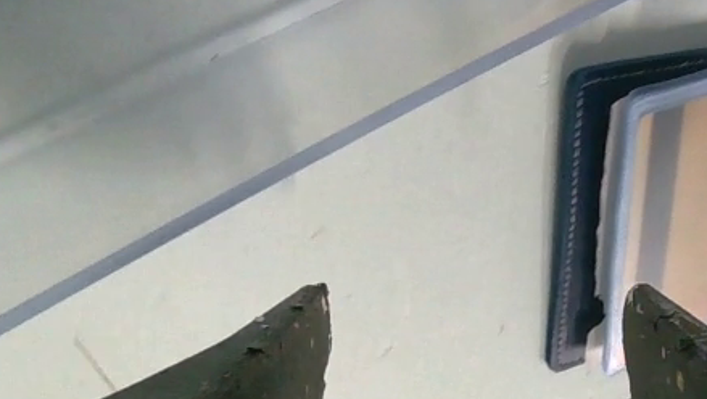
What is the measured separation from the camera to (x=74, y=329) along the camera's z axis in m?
0.164

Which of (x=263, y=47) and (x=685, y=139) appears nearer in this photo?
(x=263, y=47)

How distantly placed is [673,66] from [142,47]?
13.7 centimetres

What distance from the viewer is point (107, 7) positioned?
0.139 metres

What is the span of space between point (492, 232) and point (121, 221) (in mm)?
93

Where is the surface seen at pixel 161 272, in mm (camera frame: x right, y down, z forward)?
(-42, 17, 165)

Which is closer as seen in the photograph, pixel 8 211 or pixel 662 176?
pixel 8 211

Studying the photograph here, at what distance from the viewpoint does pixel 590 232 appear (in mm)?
199

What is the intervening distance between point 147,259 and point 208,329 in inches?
0.94

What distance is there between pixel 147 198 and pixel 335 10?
5.6cm

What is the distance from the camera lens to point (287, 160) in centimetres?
16.3

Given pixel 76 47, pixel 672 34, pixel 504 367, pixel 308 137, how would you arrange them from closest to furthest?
pixel 76 47 < pixel 308 137 < pixel 672 34 < pixel 504 367

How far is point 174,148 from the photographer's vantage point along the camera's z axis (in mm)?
154

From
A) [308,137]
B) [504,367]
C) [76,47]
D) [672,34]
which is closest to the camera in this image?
[76,47]

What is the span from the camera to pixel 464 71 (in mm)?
168

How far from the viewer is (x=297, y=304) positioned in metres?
0.138

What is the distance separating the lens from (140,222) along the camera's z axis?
0.519 feet

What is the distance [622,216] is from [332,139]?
86 mm

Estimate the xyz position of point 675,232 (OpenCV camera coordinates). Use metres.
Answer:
(0.098, 0.010, 0.198)

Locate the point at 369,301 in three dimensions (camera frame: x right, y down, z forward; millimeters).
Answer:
(5, 27, 187)

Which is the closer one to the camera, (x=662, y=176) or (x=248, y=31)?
(x=248, y=31)

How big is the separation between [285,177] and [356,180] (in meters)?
0.017

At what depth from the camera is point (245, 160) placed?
0.525 feet
